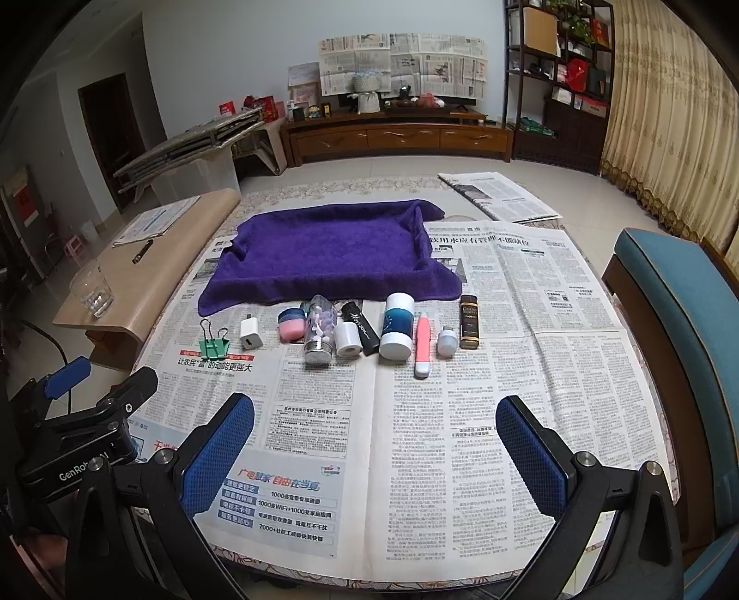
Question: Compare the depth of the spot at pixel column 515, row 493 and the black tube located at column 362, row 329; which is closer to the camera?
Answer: The spot at pixel column 515, row 493

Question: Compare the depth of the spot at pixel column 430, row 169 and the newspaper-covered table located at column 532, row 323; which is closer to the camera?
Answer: The newspaper-covered table located at column 532, row 323

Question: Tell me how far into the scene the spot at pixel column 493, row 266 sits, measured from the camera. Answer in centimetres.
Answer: Approx. 41.6cm

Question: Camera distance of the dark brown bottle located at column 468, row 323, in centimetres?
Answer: Approx. 33.5cm

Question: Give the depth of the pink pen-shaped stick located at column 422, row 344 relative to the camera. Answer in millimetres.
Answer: Approx. 317mm

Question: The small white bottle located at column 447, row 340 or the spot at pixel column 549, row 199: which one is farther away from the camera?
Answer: The spot at pixel column 549, row 199

